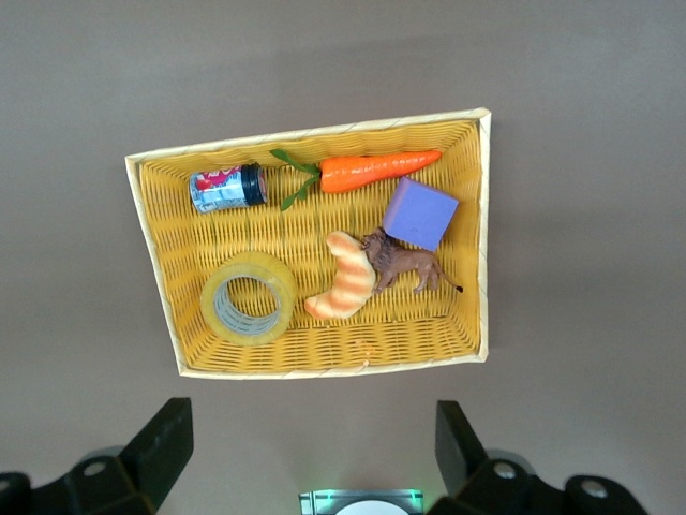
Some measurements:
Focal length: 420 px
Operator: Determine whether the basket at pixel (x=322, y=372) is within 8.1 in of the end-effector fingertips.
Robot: No
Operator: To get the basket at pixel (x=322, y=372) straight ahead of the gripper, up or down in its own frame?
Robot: Down
